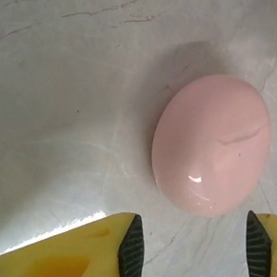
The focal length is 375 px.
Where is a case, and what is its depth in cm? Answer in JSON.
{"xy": [213, 145], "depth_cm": 11.6}
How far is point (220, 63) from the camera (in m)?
0.143
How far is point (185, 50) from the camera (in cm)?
13.0
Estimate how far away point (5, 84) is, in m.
0.090
